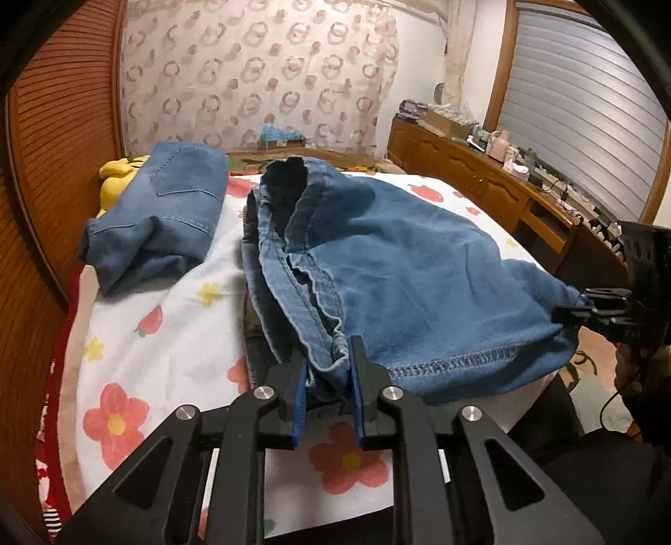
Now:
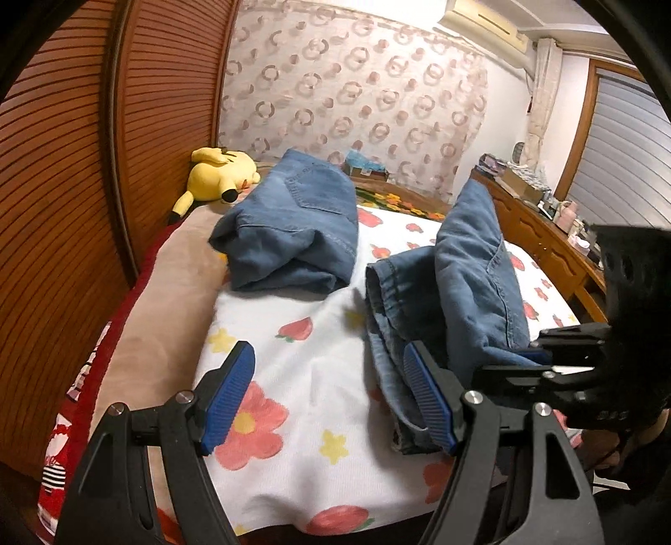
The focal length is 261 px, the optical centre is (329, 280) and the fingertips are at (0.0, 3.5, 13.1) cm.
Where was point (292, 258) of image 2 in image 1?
[138, 251]
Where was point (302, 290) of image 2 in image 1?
[159, 279]
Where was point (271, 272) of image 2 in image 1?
[125, 271]
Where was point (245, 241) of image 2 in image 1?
[96, 248]
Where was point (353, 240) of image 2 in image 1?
[209, 213]
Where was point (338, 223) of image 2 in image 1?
[190, 201]
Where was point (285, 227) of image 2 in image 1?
[128, 223]
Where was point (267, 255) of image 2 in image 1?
[115, 255]
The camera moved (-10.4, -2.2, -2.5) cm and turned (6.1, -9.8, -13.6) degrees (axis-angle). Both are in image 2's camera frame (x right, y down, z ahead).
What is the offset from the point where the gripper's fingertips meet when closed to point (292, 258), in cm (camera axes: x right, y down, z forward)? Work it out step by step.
Same point in image 1: (138, 251)
Lens distortion: too large to triangulate
Depth ≈ 26.5 cm
Right of the camera = (x − centre x) × depth / focal length = (292 − 329) × 26.5 / 261 = -3.8 cm
Down from the camera = (y − centre y) × depth / focal length = (258 − 280) × 26.5 / 261 = -2.2 cm
Offset = (right, down, depth) − fingertips = (-3.8, -2.2, 26.5) − (0.0, 3.5, 13.1) = (-3.8, -5.7, 13.4) cm
If I closed now, would that point be between the fingertips? no
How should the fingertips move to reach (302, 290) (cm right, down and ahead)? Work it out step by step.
Same point in image 1: (159, 279)
Lens distortion: too large to triangulate
Depth ≈ 28.6 cm
Right of the camera = (x − centre x) × depth / focal length = (302 − 329) × 28.6 / 261 = -3.0 cm
Down from the camera = (y − centre y) × depth / focal length = (290 − 280) × 28.6 / 261 = 1.1 cm
Offset = (right, down, depth) − fingertips = (-3.0, 1.1, 28.6) − (0.0, 3.5, 13.1) = (-3.0, -2.4, 15.5) cm
If I closed now, would that point be between the fingertips? no
